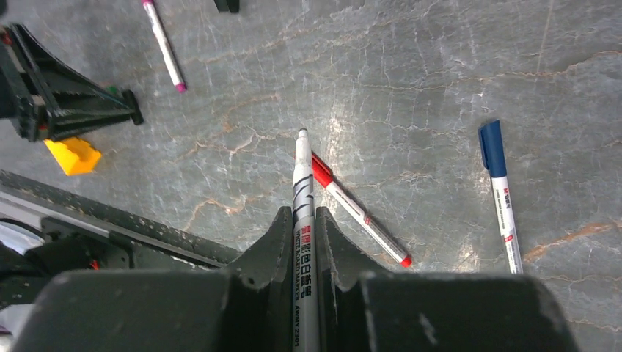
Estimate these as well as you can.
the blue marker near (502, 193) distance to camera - 24 centimeters
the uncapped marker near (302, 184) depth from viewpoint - 15 centimeters
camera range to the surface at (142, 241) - 43 centimeters
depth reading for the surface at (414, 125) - 26 centimeters
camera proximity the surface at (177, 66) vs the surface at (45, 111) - the surface at (45, 111)
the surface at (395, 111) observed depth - 27 centimeters
